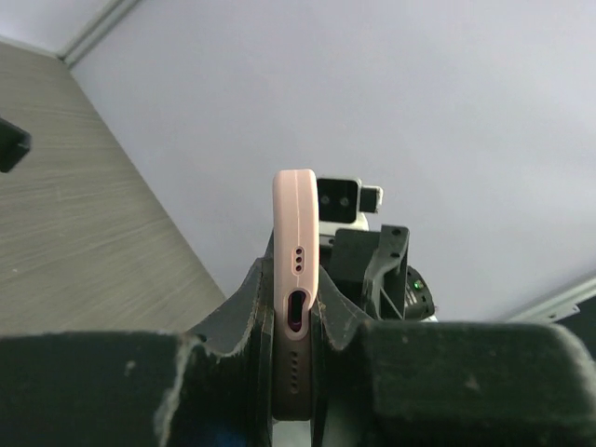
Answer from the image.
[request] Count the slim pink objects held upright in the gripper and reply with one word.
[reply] One
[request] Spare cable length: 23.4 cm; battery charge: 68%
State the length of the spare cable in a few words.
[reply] 23.4 cm
[request] Note to self: check how much farther pixel 20,205 is from the camera than pixel 313,358. Give it in millimetres. A rough figure will do. Answer in JSON.
[reply] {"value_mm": 407}
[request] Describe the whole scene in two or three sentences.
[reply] A slim, pale pink object with rounded ends and small openings along its edge is held between dark gripper fingers. Behind it are black mechanical parts, a plain pale wall and a grey-brown surface. The view is tilted, so the boundary between the wall and the surface runs diagonally.
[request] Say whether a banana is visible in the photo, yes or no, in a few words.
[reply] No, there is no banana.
